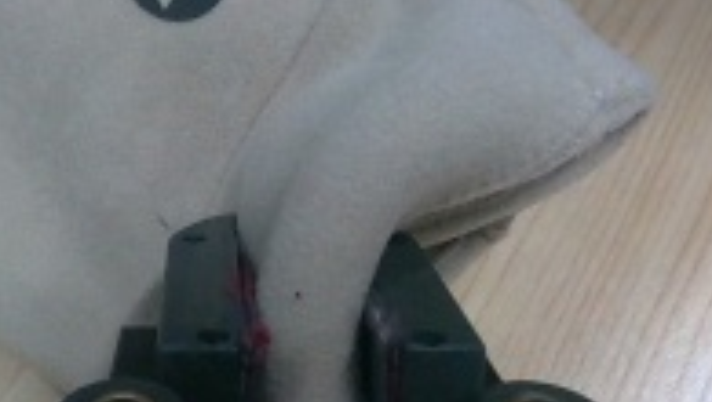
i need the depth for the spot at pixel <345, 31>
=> 5.3 inches
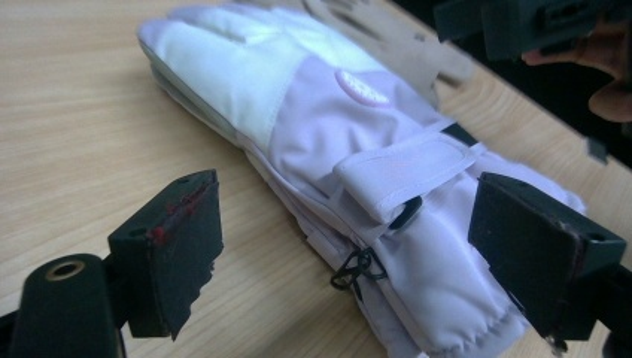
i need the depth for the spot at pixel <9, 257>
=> 5.2 inches
